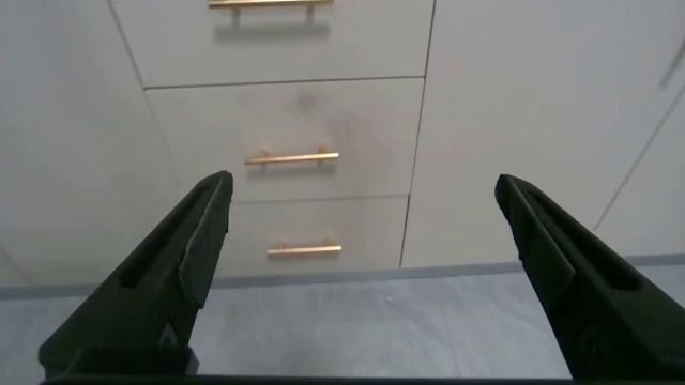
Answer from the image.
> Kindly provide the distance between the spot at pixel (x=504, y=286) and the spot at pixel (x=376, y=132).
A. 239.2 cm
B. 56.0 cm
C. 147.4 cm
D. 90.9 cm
B. 56.0 cm
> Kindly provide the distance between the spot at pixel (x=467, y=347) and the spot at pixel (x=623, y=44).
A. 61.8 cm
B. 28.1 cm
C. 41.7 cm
A. 61.8 cm
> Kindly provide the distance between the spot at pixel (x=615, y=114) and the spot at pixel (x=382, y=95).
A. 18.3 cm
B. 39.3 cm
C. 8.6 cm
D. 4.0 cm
B. 39.3 cm
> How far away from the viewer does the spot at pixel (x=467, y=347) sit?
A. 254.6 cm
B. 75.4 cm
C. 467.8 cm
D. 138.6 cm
B. 75.4 cm
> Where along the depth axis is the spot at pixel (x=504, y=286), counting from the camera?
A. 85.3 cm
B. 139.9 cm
A. 85.3 cm
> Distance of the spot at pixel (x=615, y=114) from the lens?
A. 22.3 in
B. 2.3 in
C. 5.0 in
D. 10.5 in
A. 22.3 in
